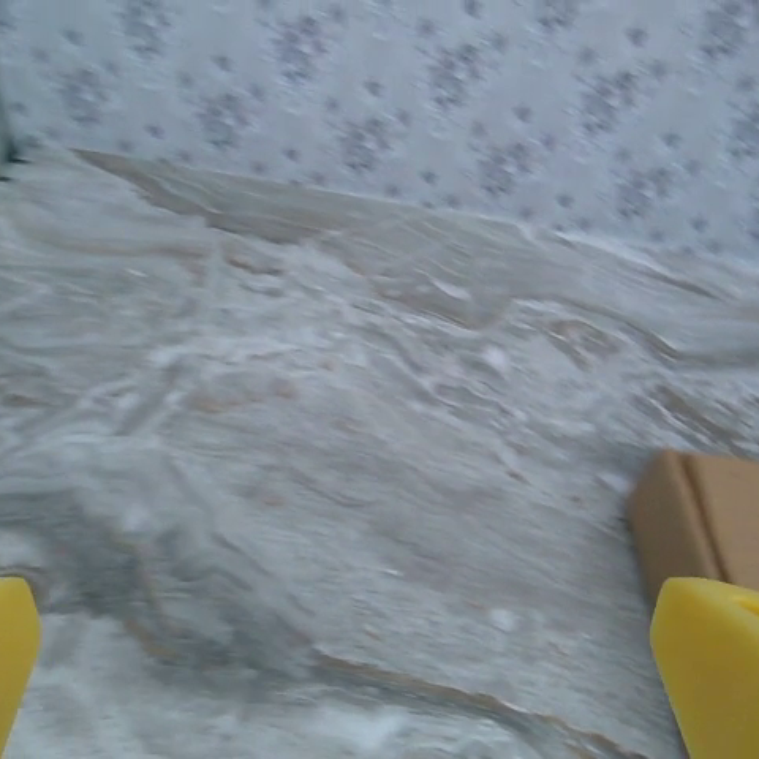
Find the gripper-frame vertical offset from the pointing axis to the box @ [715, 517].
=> 0.098 metres down
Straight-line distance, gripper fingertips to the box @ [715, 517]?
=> 0.242 metres
